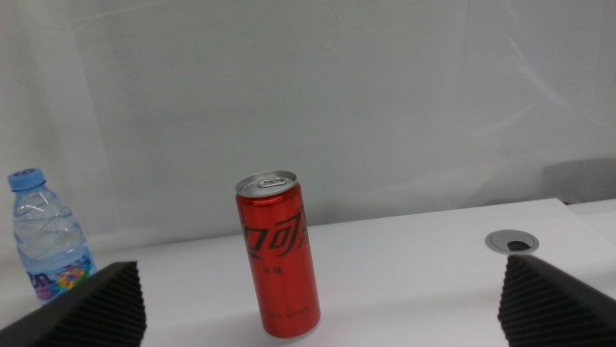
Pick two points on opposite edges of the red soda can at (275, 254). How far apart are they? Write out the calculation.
Physical span ≈ 5.2 cm
Opposite edges: (250, 260), (309, 248)
Apparent span = sqrt((309 - 250)^2 + (260 - 248)^2) = 60 px
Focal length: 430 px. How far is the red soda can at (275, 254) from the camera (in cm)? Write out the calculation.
Depth = focal length * physical span / apparent span = 430 * 5.2 / 60 = 37.3 cm
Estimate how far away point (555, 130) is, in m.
0.61
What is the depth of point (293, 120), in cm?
58.0
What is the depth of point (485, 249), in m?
0.49
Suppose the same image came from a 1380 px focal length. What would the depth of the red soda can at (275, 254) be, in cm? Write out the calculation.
Depth = focal length * physical span / apparent span = 1380 * 5.2 / 60 = 119.6 cm
